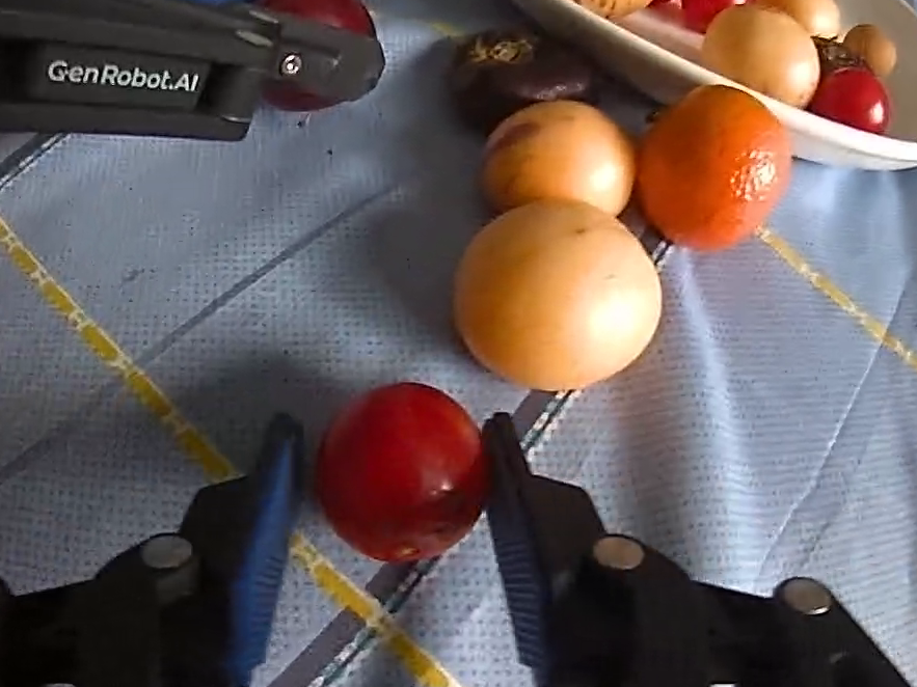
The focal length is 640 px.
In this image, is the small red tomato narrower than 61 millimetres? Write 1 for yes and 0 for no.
1

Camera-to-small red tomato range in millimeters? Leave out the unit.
103

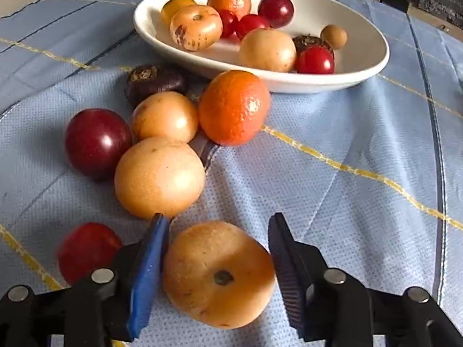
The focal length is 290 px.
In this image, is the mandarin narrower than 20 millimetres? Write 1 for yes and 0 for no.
0

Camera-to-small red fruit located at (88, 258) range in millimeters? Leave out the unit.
108

